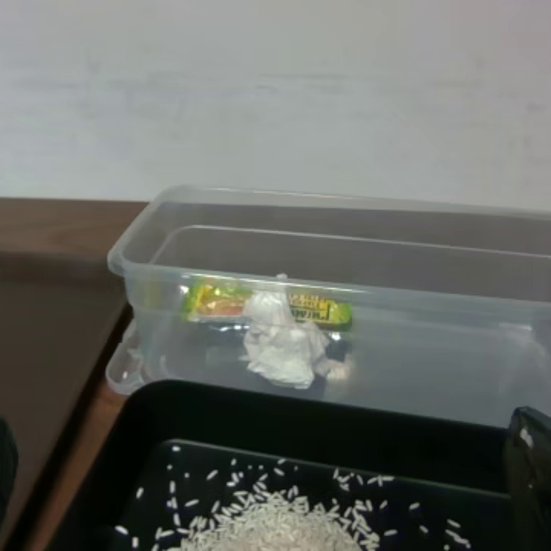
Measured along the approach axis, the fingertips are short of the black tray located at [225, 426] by 15.2 centimeters.
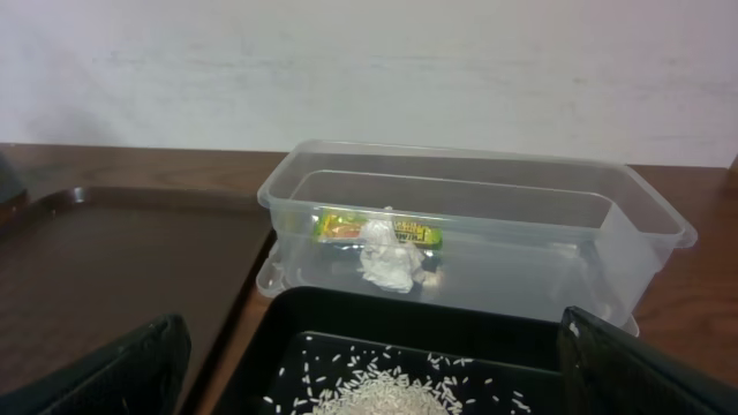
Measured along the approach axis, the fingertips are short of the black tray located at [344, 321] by 15.3 centimeters.
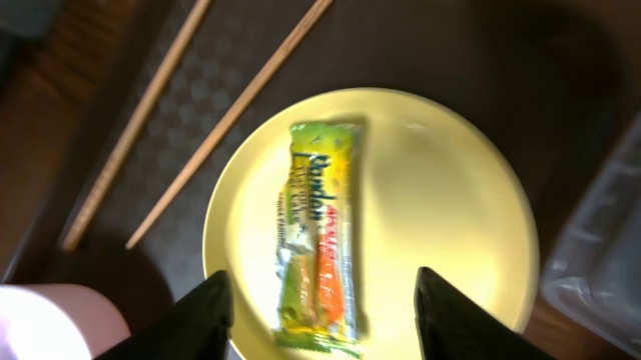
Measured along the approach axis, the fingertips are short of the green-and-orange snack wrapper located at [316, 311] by 7.1 centimeters.
